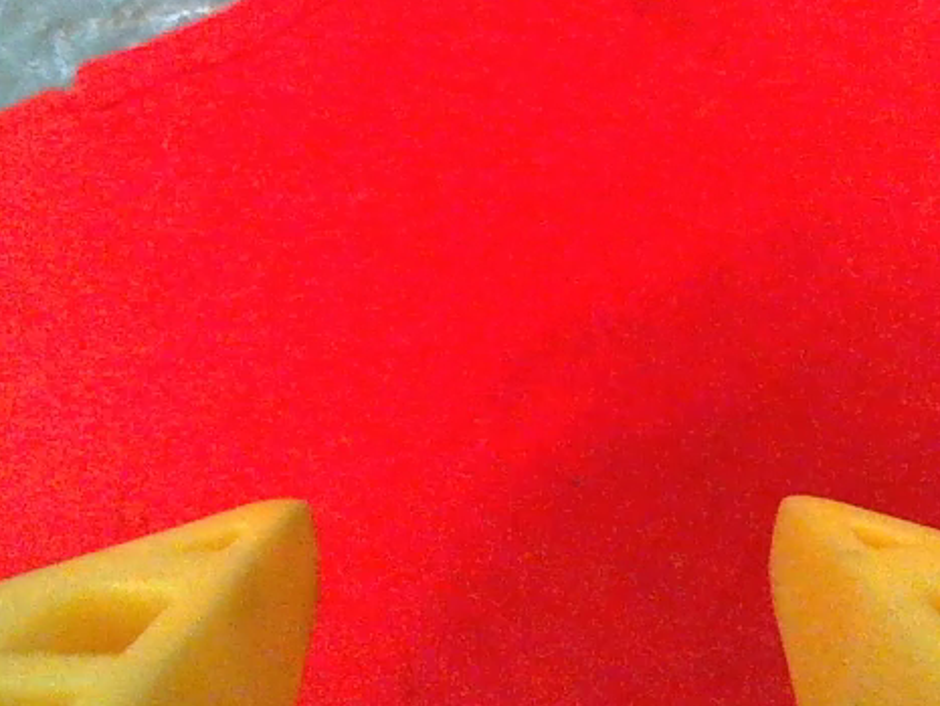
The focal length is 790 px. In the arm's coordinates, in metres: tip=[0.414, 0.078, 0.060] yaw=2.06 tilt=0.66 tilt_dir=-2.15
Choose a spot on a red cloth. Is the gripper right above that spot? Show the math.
Red cloth: at (696, 164)
Spot straight below the gripper: (624, 477)
Offset right in the image ≈ 0.012 m
Offset up in the image ≈ 0.051 m
Image right, in the arm's axes = (cos(yaw), sin(yaw)) = (cos(2.06), sin(2.06)) = (-0.470, 0.883)
Image up, in the arm's axes = (-sin(yaw), cos(yaw)) = (-0.883, -0.470)
Move = offset right * image right + offset up * image up = 0.012 * (-0.470, 0.883) + 0.051 * (-0.883, -0.470) = (-0.051, -0.013) m
Target = tip + move = (0.414, 0.078) + (-0.051, -0.013) = (0.363, 0.065) m
Distance to move = sqrt((-0.051)^2 + (-0.013)^2) = 0.053 m
Lined up (within 0.02 m)? 0.053 >= 0.02, so no
